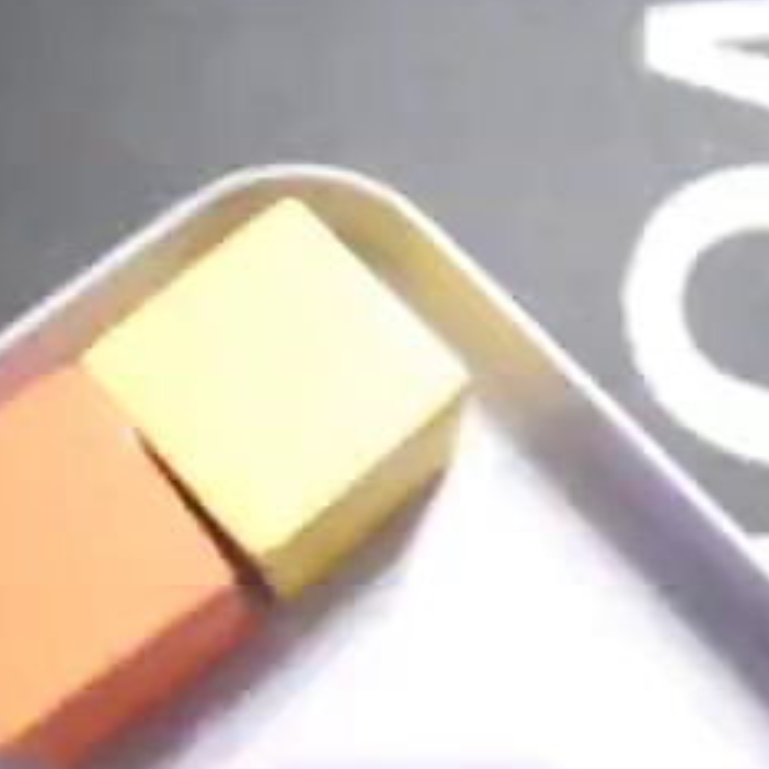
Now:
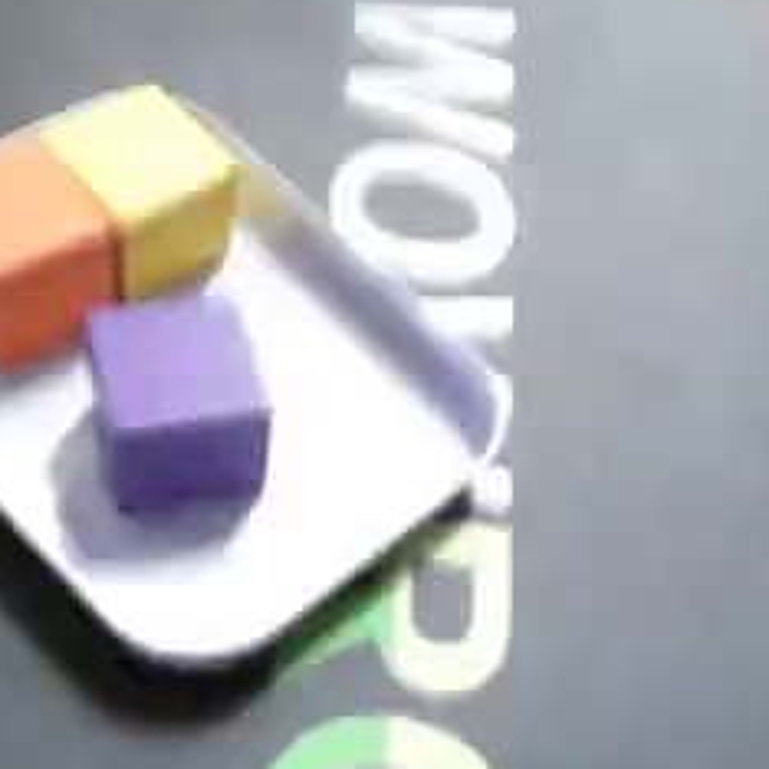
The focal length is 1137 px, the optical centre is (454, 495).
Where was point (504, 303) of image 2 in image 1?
out of view
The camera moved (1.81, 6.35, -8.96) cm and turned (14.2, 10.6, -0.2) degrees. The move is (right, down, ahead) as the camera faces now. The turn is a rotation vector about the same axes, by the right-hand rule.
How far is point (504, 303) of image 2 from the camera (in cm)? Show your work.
Match in image 1: out of view, so can't triangulate
Estimated depth ≈ 20.3 cm
